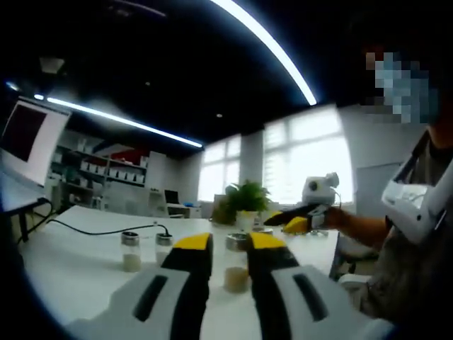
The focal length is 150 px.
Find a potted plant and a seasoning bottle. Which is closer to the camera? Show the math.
Potted plant: pixel (245, 200), depth ≈ 109.9 cm
Seasoning bottle: pixel (129, 239), depth ≈ 23.8 cm
Comparison: 23.8 < 109.9
Closer: seasoning bottle
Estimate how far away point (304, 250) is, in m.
0.462
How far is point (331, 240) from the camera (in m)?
0.528
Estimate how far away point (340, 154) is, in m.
1.920
